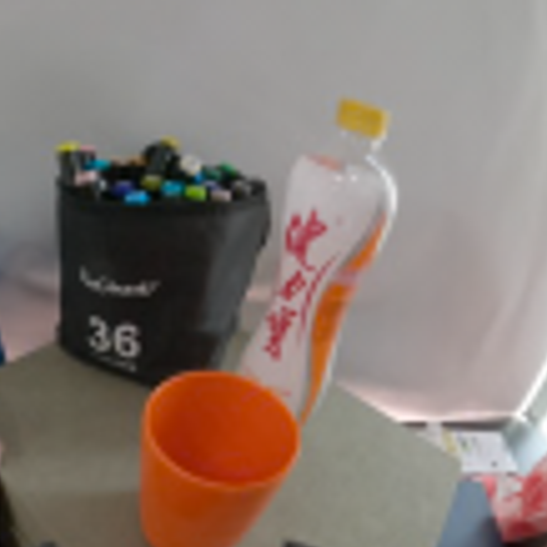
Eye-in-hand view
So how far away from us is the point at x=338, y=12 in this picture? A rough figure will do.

36 centimeters

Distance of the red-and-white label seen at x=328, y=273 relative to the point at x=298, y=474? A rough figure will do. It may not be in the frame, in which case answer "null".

14 centimeters

